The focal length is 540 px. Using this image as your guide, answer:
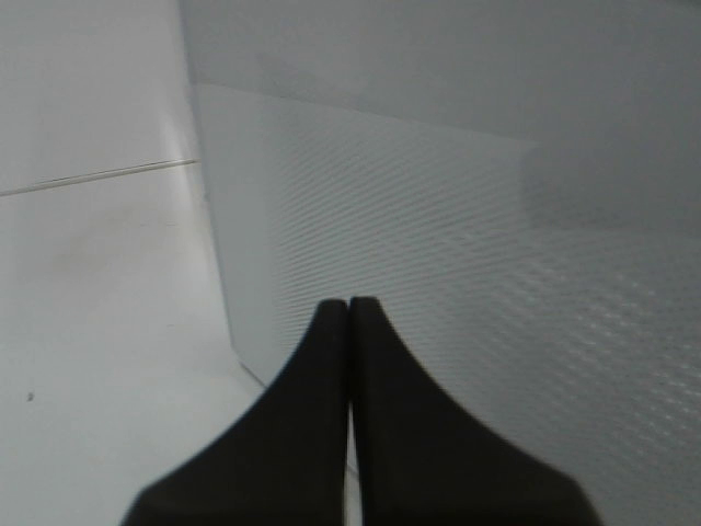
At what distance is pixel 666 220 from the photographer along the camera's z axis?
0.357 ft

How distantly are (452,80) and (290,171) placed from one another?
0.086 m

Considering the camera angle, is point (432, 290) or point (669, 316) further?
point (432, 290)

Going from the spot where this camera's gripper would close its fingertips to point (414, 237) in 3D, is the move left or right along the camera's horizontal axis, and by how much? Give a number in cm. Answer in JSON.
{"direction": "right", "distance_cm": 2.1}

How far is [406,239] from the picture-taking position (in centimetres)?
17.1

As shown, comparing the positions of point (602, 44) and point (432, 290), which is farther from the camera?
point (432, 290)

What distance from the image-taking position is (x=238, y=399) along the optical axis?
0.316 metres

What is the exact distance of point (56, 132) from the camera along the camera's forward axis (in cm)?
55.2

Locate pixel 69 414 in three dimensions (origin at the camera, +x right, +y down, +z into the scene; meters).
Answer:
(-0.157, 0.099, 0.307)

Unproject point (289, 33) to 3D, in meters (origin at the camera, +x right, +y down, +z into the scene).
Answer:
(-0.019, -0.066, 0.174)

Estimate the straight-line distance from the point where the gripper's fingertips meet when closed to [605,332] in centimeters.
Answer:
6.3

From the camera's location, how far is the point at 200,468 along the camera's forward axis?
63 mm

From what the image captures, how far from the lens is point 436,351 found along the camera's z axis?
18.4 centimetres

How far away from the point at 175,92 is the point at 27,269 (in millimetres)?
293

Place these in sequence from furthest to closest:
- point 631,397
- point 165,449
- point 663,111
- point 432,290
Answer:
1. point 165,449
2. point 432,290
3. point 631,397
4. point 663,111

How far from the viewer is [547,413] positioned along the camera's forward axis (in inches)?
6.20

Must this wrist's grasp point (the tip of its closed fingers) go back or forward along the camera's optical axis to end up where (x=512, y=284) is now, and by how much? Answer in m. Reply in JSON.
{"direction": "forward", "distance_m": 0.025}

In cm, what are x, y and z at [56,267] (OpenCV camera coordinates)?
(-21.5, 2.1, 40.1)

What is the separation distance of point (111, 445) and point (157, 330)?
0.081 m

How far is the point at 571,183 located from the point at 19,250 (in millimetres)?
420

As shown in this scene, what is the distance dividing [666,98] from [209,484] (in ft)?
0.332

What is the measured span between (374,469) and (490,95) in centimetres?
9.6

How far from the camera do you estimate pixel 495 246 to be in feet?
0.474

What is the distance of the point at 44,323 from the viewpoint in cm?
35.9

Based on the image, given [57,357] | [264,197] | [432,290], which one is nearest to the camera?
[432,290]

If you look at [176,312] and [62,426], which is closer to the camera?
[62,426]

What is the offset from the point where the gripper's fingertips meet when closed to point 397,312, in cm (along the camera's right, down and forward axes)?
(1.7, -0.6, 7.1)
